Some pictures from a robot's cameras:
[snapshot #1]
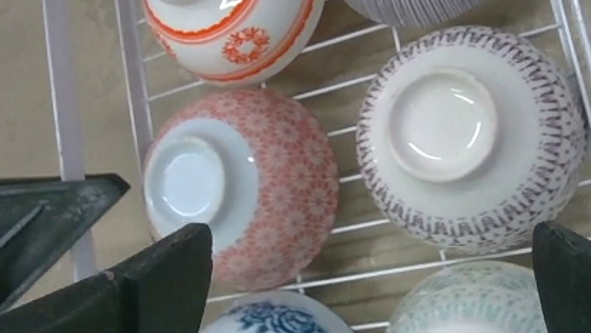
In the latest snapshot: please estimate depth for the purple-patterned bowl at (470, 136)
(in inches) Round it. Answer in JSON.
{"estimate_in": 9}
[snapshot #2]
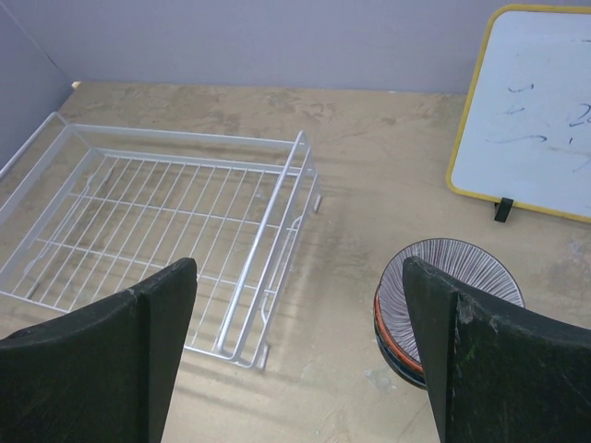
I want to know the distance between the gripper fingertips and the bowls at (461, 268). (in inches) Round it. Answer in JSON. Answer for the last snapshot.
{"estimate_in": 9}
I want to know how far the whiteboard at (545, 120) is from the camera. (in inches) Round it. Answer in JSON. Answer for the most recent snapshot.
{"estimate_in": 16}
